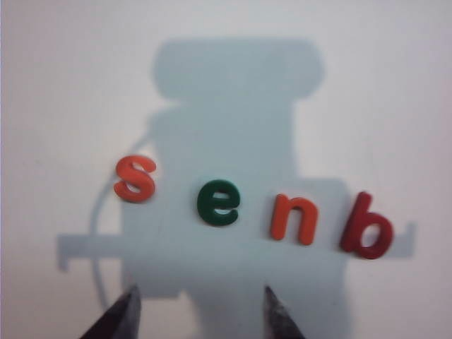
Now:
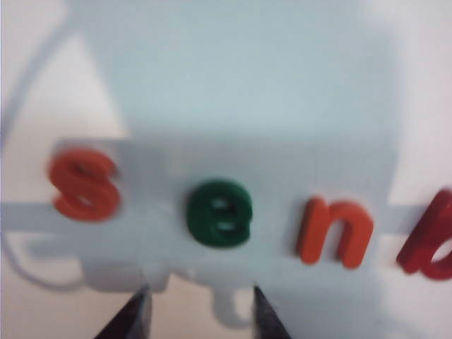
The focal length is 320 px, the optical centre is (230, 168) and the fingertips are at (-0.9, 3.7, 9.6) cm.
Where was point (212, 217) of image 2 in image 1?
[213, 202]
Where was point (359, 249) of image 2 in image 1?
[310, 228]
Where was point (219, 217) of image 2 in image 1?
[218, 202]
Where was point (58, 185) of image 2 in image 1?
[121, 175]
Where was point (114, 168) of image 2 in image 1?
[155, 167]
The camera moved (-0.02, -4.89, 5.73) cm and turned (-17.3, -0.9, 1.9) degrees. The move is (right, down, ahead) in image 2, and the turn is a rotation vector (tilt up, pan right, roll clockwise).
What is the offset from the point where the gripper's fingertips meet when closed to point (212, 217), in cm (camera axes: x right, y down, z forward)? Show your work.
Same point in image 1: (213, 202)
Lens distortion: small
Without the rotation = (213, 202) rotated by (17.3, 0.9, -1.9) degrees = (217, 105)
Shift in y = 105 - 217 = -112 px
Pixels from centre = 105 - 168 = -63 px
Depth = (focal length * move down - pixels from centre * move ahead) / shift = (320 * (-4.89) - (-63) * 5.73) / (-112) = (-1564.8 - (-360.99)) / (-112) = -1203.81 / (-112) = 10.7 cm
Right of the camera = (x - centre x) * depth / focal length = (212 - 230) * 10.7 / 320 = -0.6 cm
Down from the camera = (y - centre y) * depth / focal length = (217 - 168) * 10.7 / 320 = 1.6 cm
From the fingertips = (right, down, depth) - fingertips = (-0.6, 1.6, 10.7) - (-0.9, 3.7, 9.6) = (0.3, -2.1, 1.1) cm
Between the fingers? no
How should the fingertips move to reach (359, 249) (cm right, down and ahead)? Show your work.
Same point in image 1: (310, 228)
Lens distortion: small
Without the rotation = (310, 228) rotated by (17.3, 0.9, -1.9) degrees = (315, 128)
Shift in y = 128 - 249 = -121 px
Pixels from centre = 128 - 168 = -40 px
Depth = (focal length * move down - pixels from centre * move ahead) / shift = (320 * (-4.89) - (-40) * 5.73) / (-121) = (-1564.8 - (-229.2)) / (-121) = -1335.6 / (-121) = 11.0 cm
Right of the camera = (x - centre x) * depth / focal length = (359 - 230) * 11.0 / 320 = 4.4 cm
Down from the camera = (y - centre y) * depth / focal length = (249 - 168) * 11.0 / 320 = 2.8 cm
From the fingertips = (right, down, depth) - fingertips = (4.4, 2.8, 11.0) - (-0.9, 3.7, 9.6) = (5.3, -0.9, 1.4) cm
Between the fingers? no
